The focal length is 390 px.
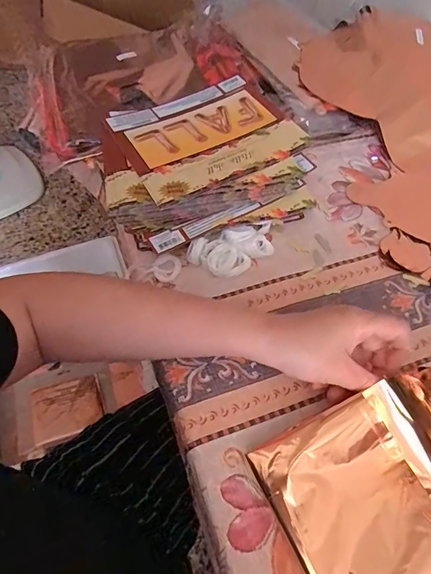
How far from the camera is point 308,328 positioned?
1.041 ft

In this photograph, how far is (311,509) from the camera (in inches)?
11.70

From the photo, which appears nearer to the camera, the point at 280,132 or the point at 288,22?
the point at 280,132

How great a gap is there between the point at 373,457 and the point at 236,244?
0.231 meters

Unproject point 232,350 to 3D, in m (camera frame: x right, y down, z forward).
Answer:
(0.014, 0.052, 0.331)

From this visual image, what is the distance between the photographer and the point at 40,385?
856 millimetres

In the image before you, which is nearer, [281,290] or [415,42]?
[281,290]

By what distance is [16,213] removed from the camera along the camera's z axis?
1.308 meters

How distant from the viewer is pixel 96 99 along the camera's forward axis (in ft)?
1.833

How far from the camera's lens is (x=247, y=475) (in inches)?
12.59

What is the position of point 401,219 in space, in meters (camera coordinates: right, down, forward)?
(0.220, -0.080, 0.450)

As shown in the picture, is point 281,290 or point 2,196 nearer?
point 281,290

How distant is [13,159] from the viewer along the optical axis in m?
1.392

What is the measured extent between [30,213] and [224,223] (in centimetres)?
111.4

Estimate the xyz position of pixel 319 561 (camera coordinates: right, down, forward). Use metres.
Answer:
(0.073, 0.190, 0.284)

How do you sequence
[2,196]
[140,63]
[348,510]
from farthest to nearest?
1. [2,196]
2. [140,63]
3. [348,510]

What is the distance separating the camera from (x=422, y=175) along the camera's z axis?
0.489 metres

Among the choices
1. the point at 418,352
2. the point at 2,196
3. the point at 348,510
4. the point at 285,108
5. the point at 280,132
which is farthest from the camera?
the point at 2,196

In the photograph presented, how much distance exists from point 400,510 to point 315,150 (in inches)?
16.34

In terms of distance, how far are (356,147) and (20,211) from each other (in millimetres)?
1162

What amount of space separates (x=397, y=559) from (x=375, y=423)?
86 mm

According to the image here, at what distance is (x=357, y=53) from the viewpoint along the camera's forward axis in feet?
1.784

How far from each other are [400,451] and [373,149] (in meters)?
0.397
